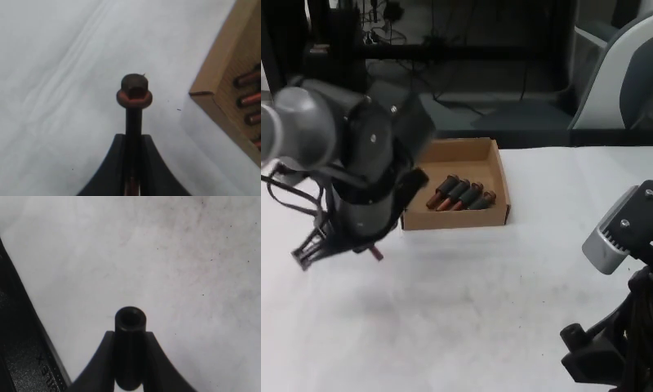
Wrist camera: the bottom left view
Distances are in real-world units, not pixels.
dist point (151, 312) to point (65, 335) - 10.8 cm
line length point (62, 277) to the sleeve located at (129, 319) - 19.0 cm
camera depth of point (58, 267) - 27.2 cm
